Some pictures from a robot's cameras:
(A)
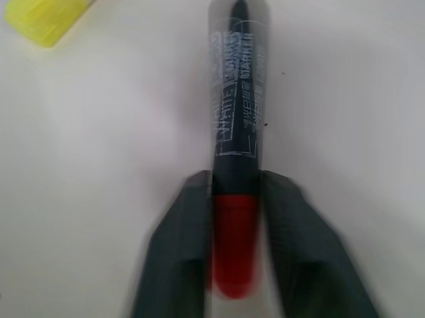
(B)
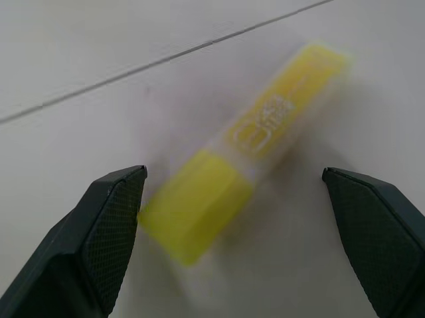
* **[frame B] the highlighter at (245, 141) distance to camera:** 9.8 cm
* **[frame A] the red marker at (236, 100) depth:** 9.3 cm
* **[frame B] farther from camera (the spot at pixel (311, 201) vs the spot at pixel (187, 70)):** the spot at pixel (187, 70)
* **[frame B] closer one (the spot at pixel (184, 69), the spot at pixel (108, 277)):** the spot at pixel (108, 277)
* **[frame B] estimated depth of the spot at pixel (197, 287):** 8.6 cm
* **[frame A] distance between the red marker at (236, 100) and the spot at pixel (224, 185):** 3.1 cm
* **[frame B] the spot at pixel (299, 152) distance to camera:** 10.9 cm
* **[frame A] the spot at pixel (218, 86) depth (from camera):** 9.7 cm
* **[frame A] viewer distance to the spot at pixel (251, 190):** 8.9 cm
